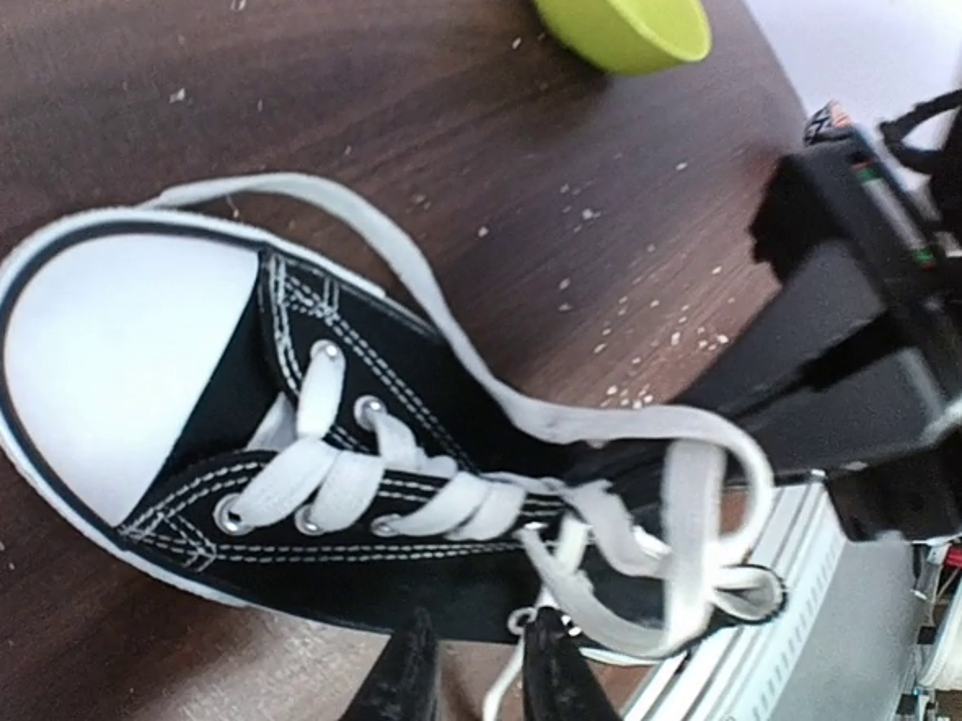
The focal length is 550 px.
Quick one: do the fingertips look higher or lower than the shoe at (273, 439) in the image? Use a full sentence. The fingertips are lower in the image.
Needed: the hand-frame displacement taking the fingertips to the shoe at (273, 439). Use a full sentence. The TCP reaches the shoe at (273, 439) after a tool-frame translation of 4 cm left, 2 cm up and 3 cm forward.
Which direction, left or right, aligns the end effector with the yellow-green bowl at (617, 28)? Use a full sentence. The lateral correction needed for the yellow-green bowl is to the right.
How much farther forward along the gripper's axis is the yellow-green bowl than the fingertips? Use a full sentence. The remaining forward travel before the fingers are even with the yellow-green bowl is 19 cm.
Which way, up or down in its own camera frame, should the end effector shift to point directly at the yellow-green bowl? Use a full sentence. In image space, the end effector points at the yellow-green bowl after moving up.
